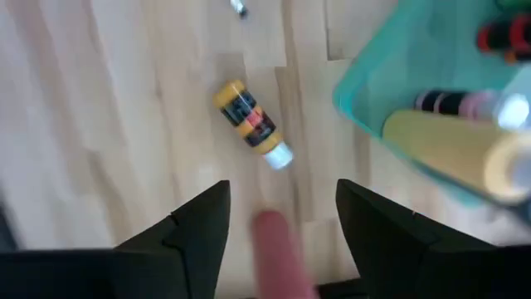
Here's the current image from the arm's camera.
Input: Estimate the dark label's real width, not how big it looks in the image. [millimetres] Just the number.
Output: 20
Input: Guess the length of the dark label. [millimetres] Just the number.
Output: 31
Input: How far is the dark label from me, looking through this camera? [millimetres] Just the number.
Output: 254
